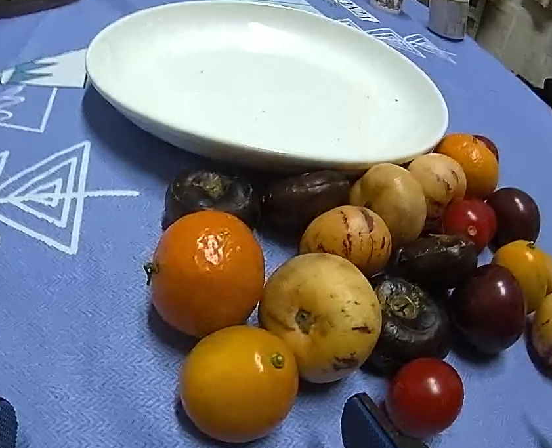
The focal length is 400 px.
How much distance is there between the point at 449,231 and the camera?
19.2cm

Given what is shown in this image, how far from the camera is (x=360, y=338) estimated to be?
12.5 cm

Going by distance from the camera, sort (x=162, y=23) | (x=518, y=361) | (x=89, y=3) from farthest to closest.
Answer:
(x=89, y=3), (x=162, y=23), (x=518, y=361)

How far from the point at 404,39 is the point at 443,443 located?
0.505 metres

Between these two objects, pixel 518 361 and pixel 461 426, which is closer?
pixel 461 426

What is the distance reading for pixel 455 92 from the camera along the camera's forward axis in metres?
0.398

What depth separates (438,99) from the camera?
10.91 inches

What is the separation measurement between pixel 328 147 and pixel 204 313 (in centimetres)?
15.3

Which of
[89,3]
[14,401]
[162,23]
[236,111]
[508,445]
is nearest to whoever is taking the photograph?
[14,401]

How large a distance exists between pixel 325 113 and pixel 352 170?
0.317ft

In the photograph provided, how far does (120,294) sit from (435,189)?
0.158 m

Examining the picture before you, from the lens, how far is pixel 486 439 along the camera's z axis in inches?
5.58

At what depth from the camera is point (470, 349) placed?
17.5 centimetres

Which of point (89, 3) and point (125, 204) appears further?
point (89, 3)

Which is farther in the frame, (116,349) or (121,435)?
(116,349)

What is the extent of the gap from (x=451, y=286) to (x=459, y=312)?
0.040 ft

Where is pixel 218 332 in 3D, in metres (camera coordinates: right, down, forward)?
(-0.018, 0.035, 0.125)

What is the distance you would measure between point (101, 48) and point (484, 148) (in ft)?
0.867

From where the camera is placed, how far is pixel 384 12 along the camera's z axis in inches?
22.95

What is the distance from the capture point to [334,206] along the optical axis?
0.181m

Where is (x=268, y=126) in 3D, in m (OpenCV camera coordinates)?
(-0.003, -0.061, 0.251)

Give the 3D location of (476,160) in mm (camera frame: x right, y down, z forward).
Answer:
(127, -43, 230)

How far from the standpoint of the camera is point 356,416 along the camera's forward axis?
0.338 feet
